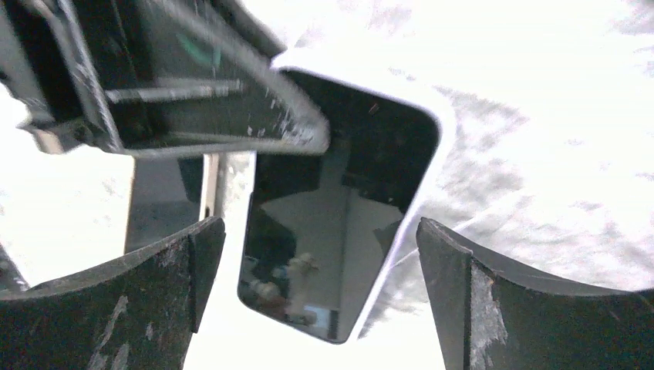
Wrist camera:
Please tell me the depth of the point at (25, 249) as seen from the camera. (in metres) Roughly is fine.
roughly 0.31 meters
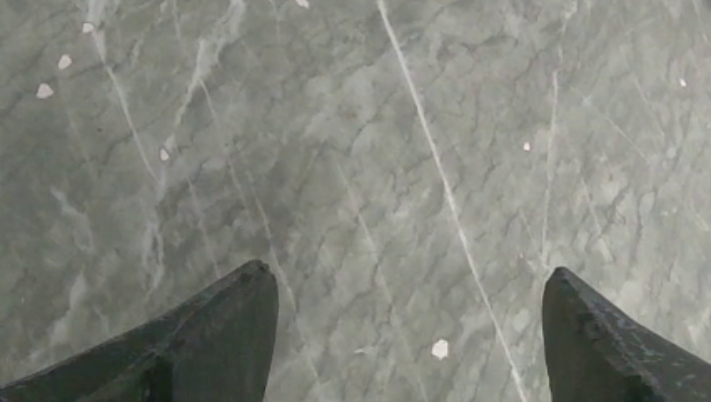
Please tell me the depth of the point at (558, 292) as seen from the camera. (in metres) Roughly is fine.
roughly 0.13 meters
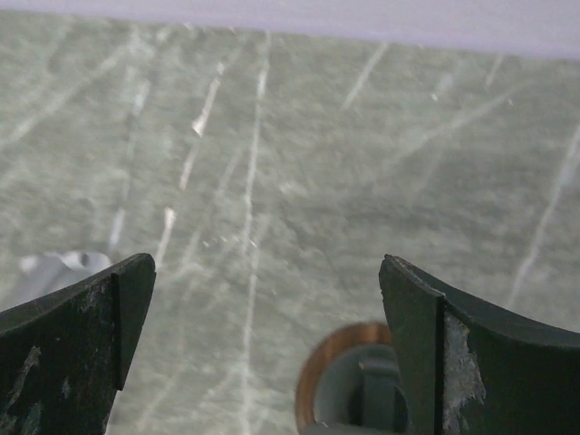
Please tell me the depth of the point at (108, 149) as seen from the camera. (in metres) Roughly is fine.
roughly 0.31 meters
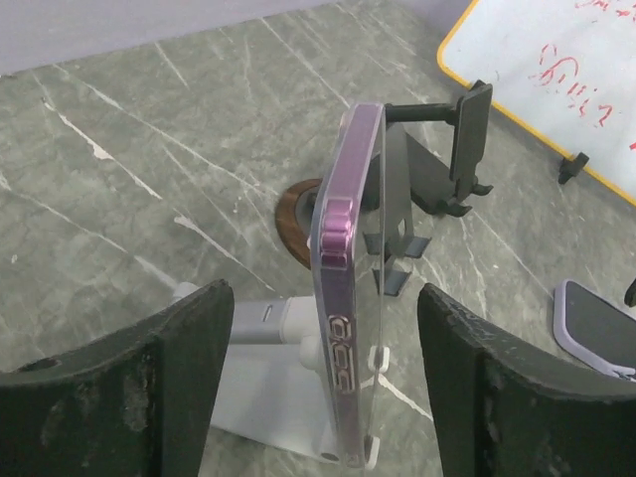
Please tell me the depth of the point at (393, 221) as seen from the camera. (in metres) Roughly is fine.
roughly 0.29 meters
